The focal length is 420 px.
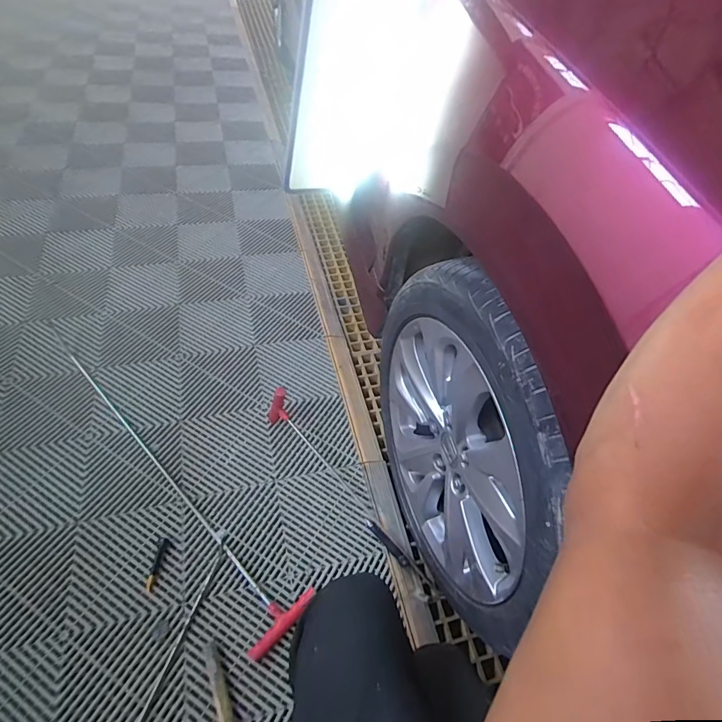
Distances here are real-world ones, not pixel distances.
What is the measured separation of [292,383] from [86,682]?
687 mm

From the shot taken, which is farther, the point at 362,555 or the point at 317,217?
the point at 317,217

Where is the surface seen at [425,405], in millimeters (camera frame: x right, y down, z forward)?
(120, 83, 792)

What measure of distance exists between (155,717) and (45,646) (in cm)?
23.3

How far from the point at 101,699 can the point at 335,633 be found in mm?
506

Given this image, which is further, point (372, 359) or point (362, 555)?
point (372, 359)

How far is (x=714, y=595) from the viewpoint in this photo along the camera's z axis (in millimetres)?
168

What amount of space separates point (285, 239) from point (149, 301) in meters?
0.49

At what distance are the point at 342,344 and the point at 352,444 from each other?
317 millimetres

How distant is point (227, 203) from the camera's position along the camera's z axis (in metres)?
1.55

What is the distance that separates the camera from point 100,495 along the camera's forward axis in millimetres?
817

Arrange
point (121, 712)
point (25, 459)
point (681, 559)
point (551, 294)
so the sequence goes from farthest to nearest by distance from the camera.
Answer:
point (25, 459) → point (121, 712) → point (551, 294) → point (681, 559)

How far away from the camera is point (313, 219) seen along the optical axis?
1586mm

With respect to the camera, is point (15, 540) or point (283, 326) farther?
point (283, 326)

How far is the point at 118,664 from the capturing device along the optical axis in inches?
30.05

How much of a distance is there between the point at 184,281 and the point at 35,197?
0.72 metres

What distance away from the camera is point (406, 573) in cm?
85.7

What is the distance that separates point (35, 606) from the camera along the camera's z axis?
75.2 centimetres

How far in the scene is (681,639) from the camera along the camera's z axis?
0.513 ft

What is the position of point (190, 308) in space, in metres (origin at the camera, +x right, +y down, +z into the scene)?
(-0.485, -0.150, 1.206)

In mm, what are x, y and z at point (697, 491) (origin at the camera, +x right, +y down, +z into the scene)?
(140, 54, 177)

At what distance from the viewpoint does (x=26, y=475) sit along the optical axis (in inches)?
33.12

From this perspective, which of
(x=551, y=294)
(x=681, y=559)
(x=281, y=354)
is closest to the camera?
(x=681, y=559)
